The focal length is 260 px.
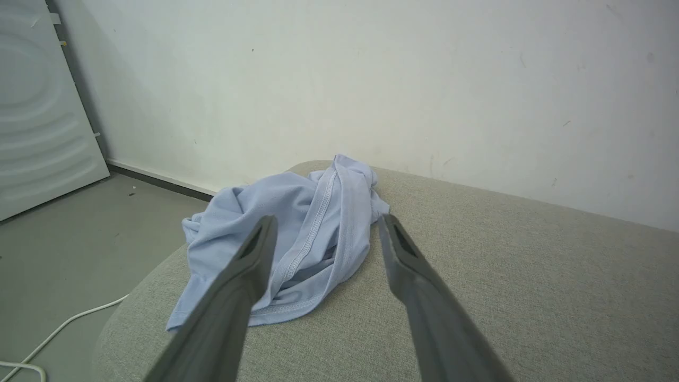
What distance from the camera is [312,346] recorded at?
23.2 centimetres

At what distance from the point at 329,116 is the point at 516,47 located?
17.17 inches

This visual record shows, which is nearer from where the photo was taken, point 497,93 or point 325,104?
point 497,93

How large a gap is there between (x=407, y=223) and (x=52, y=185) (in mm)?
1441

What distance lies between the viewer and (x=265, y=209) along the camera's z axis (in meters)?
0.28

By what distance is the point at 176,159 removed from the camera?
1.08 metres

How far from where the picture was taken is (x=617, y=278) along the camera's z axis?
278 mm

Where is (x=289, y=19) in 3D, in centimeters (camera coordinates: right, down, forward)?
(-11.8, -40.6, 63.3)

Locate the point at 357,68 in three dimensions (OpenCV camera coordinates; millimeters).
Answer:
(48, -279, 624)

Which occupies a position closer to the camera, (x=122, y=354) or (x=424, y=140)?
(x=122, y=354)

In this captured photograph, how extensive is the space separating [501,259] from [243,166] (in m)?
0.84

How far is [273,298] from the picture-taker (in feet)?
0.84

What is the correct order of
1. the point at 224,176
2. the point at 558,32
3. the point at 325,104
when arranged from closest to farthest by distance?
the point at 558,32 → the point at 325,104 → the point at 224,176

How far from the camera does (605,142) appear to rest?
1.626 feet

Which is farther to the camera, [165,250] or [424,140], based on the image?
[165,250]

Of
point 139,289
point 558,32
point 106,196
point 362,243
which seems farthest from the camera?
point 106,196

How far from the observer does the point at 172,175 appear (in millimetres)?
1144

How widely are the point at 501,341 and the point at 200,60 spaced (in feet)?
3.13

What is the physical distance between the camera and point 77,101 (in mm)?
1048

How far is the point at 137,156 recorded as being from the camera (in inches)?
46.49

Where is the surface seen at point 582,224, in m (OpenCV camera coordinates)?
(0.367, 0.059, 0.380)

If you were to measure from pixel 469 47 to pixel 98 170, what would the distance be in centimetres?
154.7

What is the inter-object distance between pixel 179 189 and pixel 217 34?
73.5 centimetres
